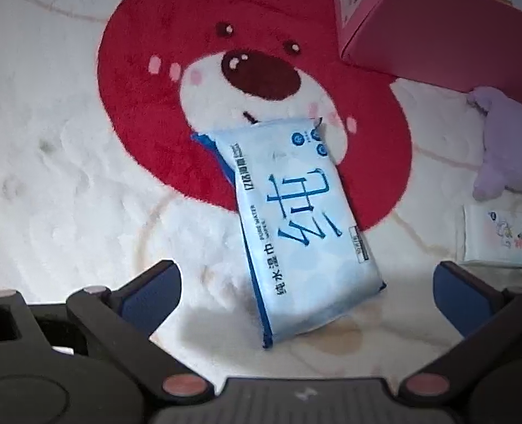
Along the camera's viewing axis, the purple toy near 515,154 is 27.3 centimeters out.
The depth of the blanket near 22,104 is 22.4 centimeters.
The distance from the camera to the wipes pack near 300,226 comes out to 22.4 centimeters.
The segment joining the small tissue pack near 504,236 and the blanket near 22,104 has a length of 33.9 centimeters.
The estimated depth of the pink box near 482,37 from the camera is 23.7 centimeters.
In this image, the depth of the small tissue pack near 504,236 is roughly 26.0 centimeters.
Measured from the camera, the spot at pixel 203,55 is 26.2 centimeters away.
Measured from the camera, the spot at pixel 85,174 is 22.2 centimeters away.
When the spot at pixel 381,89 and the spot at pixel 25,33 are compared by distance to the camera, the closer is the spot at pixel 25,33.
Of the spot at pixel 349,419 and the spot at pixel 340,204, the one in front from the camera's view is the spot at pixel 349,419.
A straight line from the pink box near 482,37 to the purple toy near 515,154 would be 9.6 centimeters long.
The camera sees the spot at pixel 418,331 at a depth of 24.2 centimeters.
